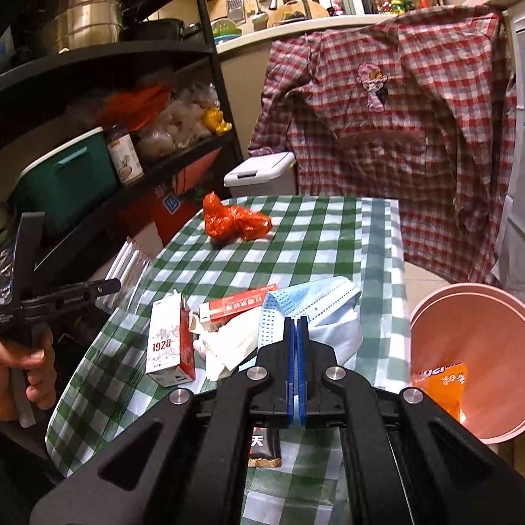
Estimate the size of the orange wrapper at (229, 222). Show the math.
Physical span: about 12.0 cm
Edge pixels: (203, 211), (262, 237)
Span in pixels = sqrt((262 - 203)^2 + (237 - 211)^2) = 64 px
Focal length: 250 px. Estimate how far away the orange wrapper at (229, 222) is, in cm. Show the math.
Depth = focal length * physical span / span in pixels = 250 * 12.0 / 64 = 46.9 cm
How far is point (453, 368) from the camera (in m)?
0.375
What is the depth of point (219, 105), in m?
0.748
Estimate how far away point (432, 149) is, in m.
0.510
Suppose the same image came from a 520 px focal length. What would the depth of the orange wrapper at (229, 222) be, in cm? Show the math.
Depth = focal length * physical span / span in pixels = 520 * 12.0 / 64 = 97.5 cm
